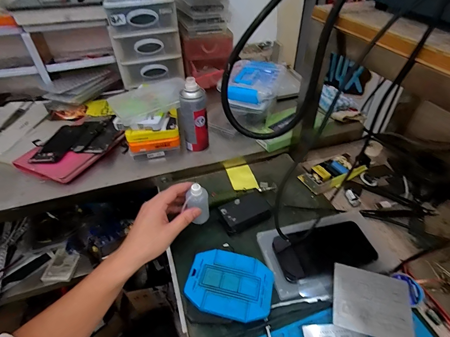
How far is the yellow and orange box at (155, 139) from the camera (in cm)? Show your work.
Endpoints: (128, 149), (178, 127)
Real span: about 11.9 cm
Span in the image = sqrt((178 - 128)^2 + (149 - 127)^2) = 55 px
Focal length: about 260 px
Distance = focal length * real span / span in the image = 260 * 11.9 / 55 = 56.3 cm
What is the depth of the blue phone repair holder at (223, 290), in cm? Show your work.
Endpoints: (188, 275), (271, 296)
Real span: about 12.2 cm
Span in the image = sqrt((271 - 188)^2 + (296 - 275)^2) = 86 px
Distance = focal length * real span / span in the image = 260 * 12.2 / 86 = 36.9 cm
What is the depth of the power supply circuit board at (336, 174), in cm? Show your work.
Endpoints: (308, 189), (364, 164)
Real span: about 12.7 cm
Span in the image = sqrt((364 - 308)^2 + (189 - 164)^2) = 61 px
Distance = focal length * real span / span in the image = 260 * 12.7 / 61 = 54.1 cm
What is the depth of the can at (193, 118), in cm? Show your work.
Endpoints: (190, 76), (194, 151)
Real span: about 15.5 cm
Span in the image = sqrt((194 - 190)^2 + (151 - 76)^2) = 75 px
Distance = focal length * real span / span in the image = 260 * 15.5 / 75 = 53.7 cm
